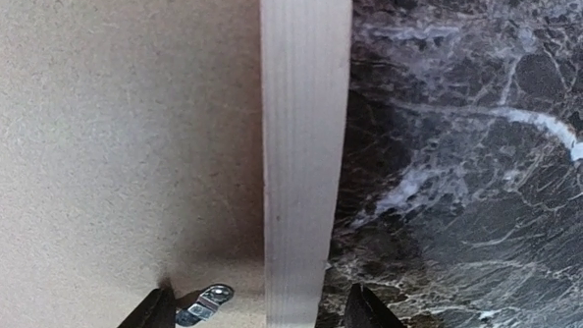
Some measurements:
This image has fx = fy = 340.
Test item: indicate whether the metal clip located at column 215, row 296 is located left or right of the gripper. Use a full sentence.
From the hand's current position, the metal clip located at column 215, row 296 is to the left.

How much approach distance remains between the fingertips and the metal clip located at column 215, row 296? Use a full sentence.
The forward offset of the metal clip located at column 215, row 296 from the gripper's fingertips along the gripper's axis is 0.4 inches.

